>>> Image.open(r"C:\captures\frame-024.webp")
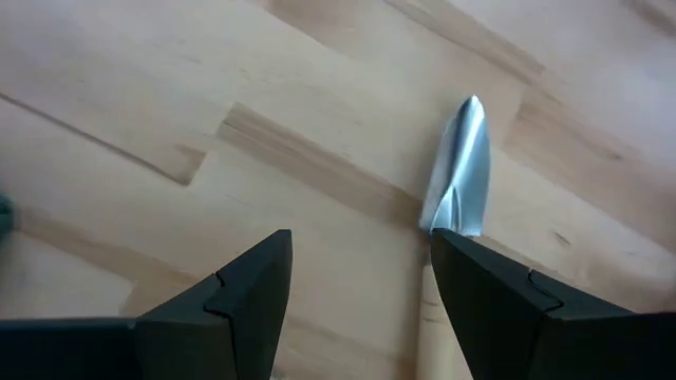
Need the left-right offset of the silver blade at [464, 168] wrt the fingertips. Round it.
Right 2 inches
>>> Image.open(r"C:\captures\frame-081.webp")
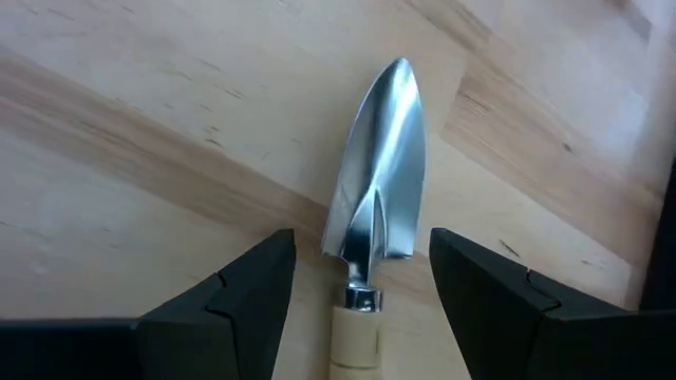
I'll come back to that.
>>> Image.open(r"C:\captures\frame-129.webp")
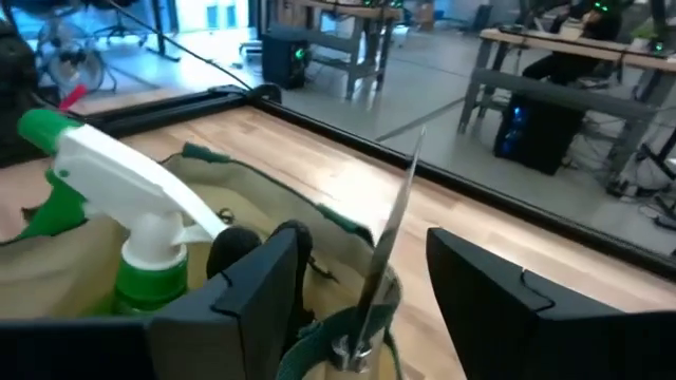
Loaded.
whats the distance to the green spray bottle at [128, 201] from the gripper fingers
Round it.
4 inches
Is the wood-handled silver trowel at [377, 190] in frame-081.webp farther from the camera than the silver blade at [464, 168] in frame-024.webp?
No
